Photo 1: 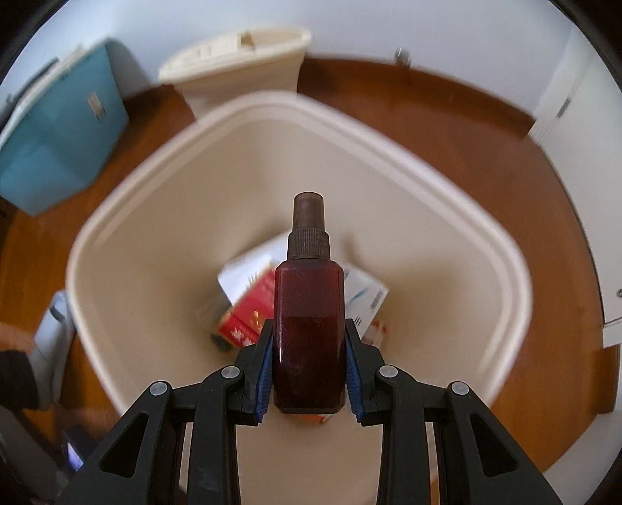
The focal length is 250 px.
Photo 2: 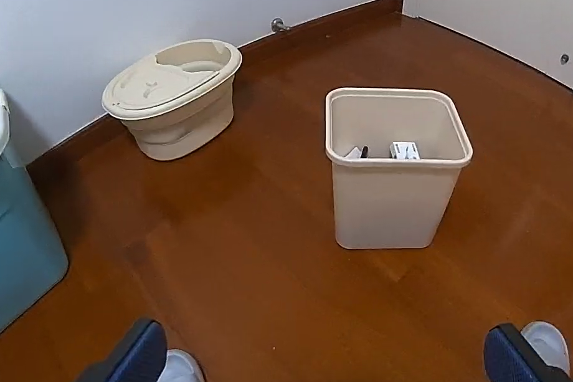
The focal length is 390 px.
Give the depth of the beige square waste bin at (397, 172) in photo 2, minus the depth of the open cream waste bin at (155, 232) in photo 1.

39.6 centimetres

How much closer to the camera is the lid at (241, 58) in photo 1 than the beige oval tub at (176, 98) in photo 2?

45.8 centimetres

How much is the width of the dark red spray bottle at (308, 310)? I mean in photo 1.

2.9 centimetres

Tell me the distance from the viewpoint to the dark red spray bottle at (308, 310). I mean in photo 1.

9.8 centimetres

